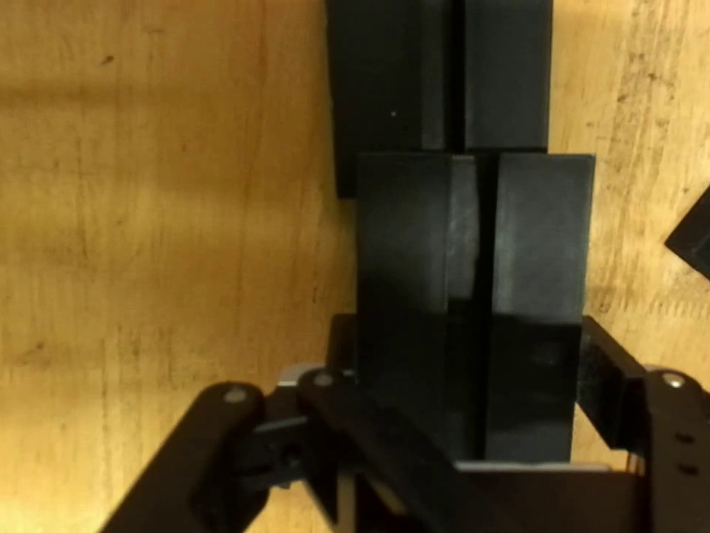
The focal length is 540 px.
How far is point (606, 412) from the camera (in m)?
0.14
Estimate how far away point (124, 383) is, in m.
0.18
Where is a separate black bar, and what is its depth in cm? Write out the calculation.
Position in the image: (543, 204)
Endpoints: (491, 305), (581, 310)
Size in the image = sqrt((581 - 491)^2 + (310 - 305)^2) = 90 px
Actual size ≈ 2.4 cm
Depth = focal length * actual size / size in the image = 540 * 2.4 / 90 = 14.4 cm
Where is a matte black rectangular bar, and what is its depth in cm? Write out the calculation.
Position in the image: (388, 34)
Endpoints: (332, 98), (447, 98)
Size in the image = 447 - 332 = 115 px
Actual size ≈ 3.2 cm
Depth = focal length * actual size / size in the image = 540 * 3.2 / 115 = 15.0 cm
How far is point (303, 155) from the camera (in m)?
0.17
